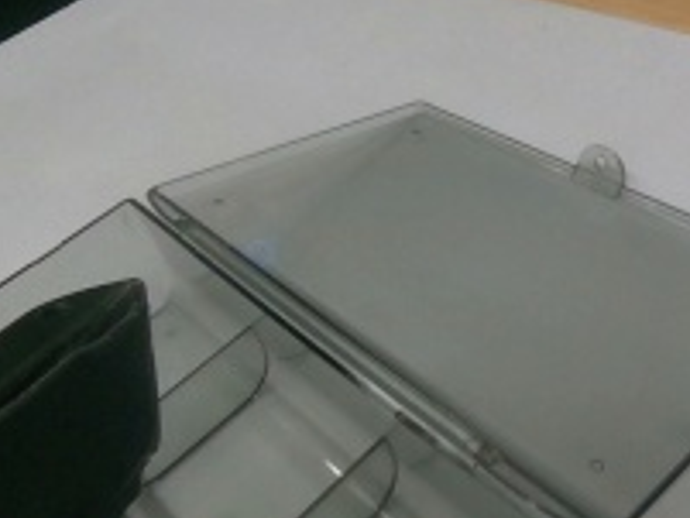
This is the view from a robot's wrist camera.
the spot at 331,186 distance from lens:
0.30 m
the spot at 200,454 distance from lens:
0.22 m
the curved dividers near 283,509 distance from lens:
0.20 m
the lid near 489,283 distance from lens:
0.24 m
